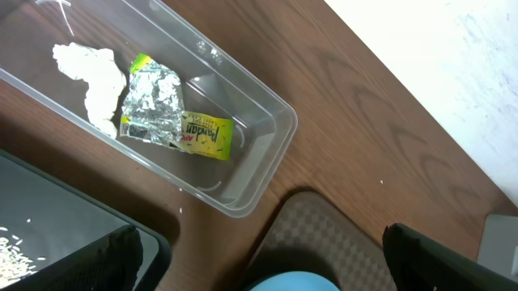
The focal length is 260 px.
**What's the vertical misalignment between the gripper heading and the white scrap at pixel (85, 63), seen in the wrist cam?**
Should be 3.0 centimeters up.

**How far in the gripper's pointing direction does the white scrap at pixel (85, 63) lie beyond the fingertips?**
Approximately 21.1 centimeters.

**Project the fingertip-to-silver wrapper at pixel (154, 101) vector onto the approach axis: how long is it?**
21.8 centimeters in the pointing direction.

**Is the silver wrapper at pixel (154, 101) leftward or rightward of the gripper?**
Left, as far as I can tell.

